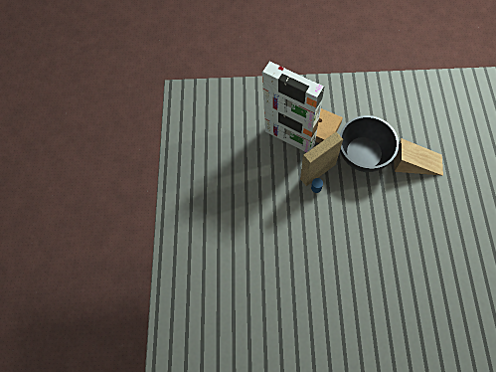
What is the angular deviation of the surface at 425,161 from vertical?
60°
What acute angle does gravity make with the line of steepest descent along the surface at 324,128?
90°
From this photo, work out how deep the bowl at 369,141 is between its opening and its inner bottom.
4.9 cm
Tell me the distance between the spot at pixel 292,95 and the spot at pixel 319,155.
11.1 cm
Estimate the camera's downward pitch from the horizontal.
68°
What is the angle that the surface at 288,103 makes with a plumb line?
0°
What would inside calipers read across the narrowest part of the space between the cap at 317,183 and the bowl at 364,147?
5.7 cm
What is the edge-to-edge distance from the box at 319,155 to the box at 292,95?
3.2 cm
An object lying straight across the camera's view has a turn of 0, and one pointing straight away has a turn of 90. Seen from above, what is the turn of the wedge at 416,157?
7°
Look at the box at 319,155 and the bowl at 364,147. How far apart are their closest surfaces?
0.6 cm
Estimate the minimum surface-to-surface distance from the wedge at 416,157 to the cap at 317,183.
14.7 cm
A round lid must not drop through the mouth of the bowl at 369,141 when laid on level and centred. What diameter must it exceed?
10.3 cm
